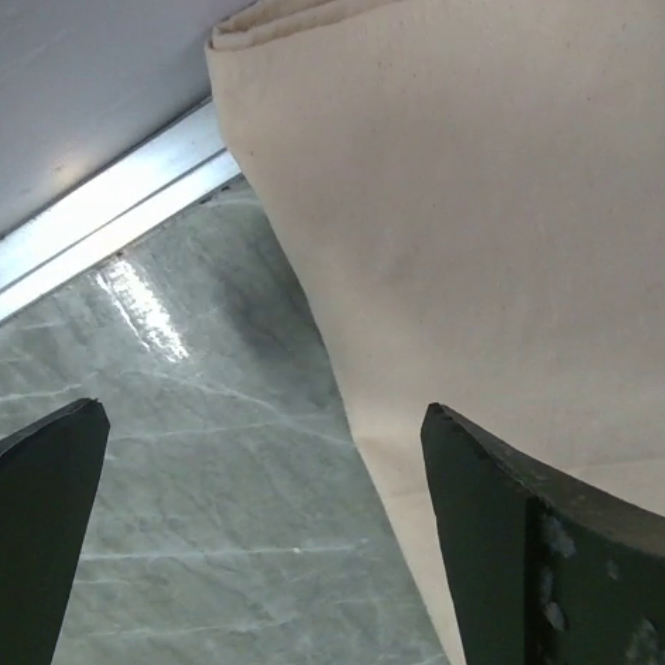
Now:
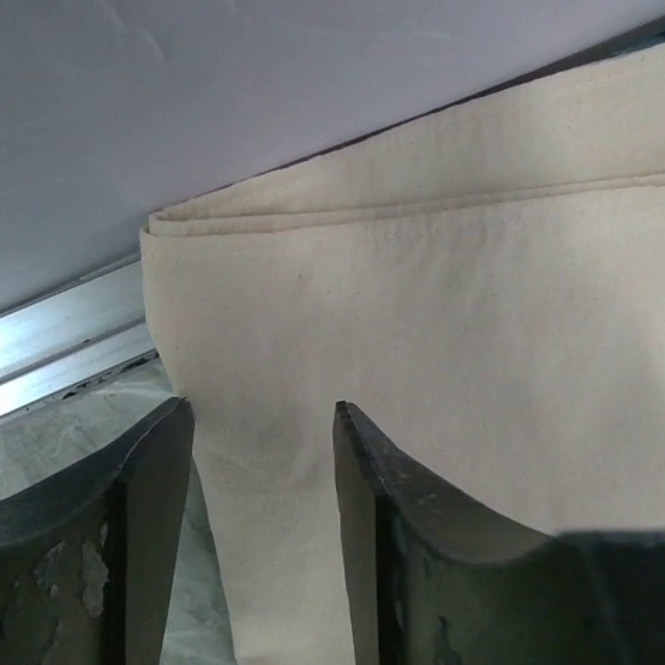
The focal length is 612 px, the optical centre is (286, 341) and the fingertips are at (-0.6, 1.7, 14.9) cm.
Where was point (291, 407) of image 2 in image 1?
[373, 207]
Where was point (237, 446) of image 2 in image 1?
[318, 247]
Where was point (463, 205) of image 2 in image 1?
out of view
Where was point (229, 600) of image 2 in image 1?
[341, 389]
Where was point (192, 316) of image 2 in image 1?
[265, 127]
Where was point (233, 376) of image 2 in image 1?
[312, 179]
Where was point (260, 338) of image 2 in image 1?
[339, 138]
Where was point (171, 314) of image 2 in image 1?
[244, 128]
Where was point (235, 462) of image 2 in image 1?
[317, 261]
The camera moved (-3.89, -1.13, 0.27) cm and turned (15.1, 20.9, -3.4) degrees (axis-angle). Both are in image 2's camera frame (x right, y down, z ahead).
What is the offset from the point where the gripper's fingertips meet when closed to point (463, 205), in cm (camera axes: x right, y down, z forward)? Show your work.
Same point in image 1: out of view, so can't triangulate
Depth ≈ 19.6 cm
Right of the camera = (x - centre x) * depth / focal length = (463 - 286) * 19.6 / 612 = 5.7 cm
Down from the camera = (y - centre y) * depth / focal length = (205 - 341) * 19.6 / 612 = -4.4 cm
Offset = (right, down, depth) - fingertips = (5.7, -4.4, 19.6) - (-0.6, 1.7, 14.9) = (6.3, -6.1, 4.7) cm
If I closed now, would that point be between the fingertips? no
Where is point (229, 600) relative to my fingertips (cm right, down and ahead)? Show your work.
Same point in image 1: (341, 389)
Lens distortion: small
Without the rotation = (341, 389) rotated by (-15.1, -20.9, 3.4) degrees = (100, 562)
Shift in x = 100 - 229 = -129 px
Pixels from centre = 100 - 286 = -186 px
Depth = (focal length * move right - pixels from centre * move ahead) / shift = (612 * (-3.89) - (-186) * 0.27) / (-129) = (-2380.68 - (-50.22)) / (-129) = -2330.46 / (-129) = 18.1 cm
Right of the camera = (x - centre x) * depth / focal length = (229 - 286) * 18.1 / 612 = -1.7 cm
Down from the camera = (y - centre y) * depth / focal length = (600 - 341) * 18.1 / 612 = 7.7 cm
Offset = (right, down, depth) - fingertips = (-1.7, 7.7, 18.1) - (-0.6, 1.7, 14.9) = (-1.1, 6.0, 3.2) cm
If I closed now, would that point be between the fingertips? no
